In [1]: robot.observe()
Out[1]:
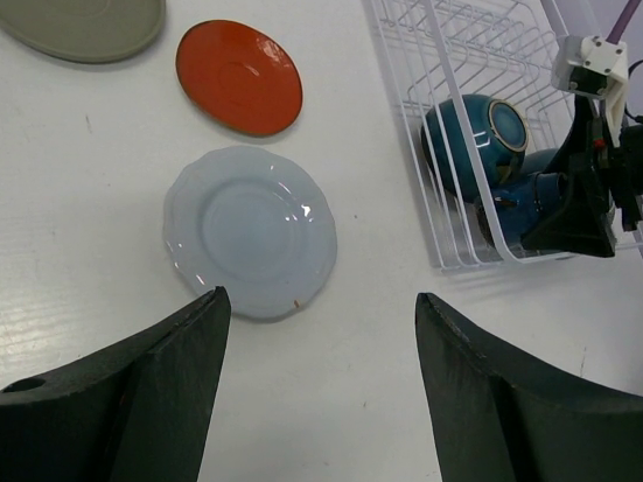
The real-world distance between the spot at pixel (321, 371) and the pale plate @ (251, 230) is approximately 136 mm.
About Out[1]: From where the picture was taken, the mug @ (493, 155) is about 456 mm away.
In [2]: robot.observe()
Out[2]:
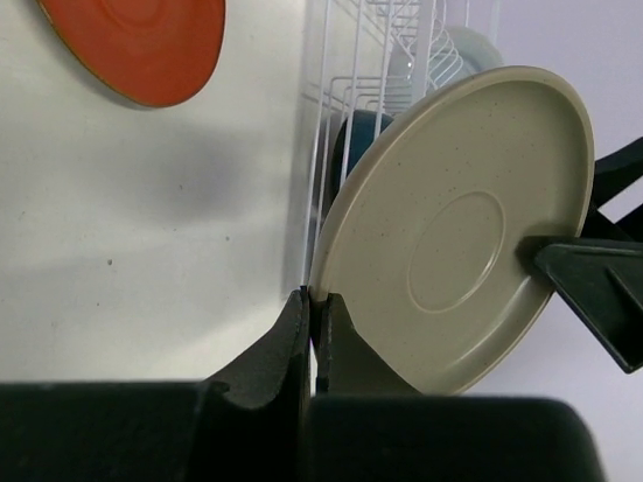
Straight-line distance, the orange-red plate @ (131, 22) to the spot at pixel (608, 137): 698 mm.
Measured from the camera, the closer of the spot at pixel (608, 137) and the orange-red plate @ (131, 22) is the orange-red plate @ (131, 22).
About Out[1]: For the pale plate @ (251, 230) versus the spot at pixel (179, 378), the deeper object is the pale plate @ (251, 230).
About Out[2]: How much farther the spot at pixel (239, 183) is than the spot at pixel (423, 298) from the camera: 151 mm.
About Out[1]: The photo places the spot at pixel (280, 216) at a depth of 414 mm.
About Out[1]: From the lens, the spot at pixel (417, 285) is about 465 mm away.
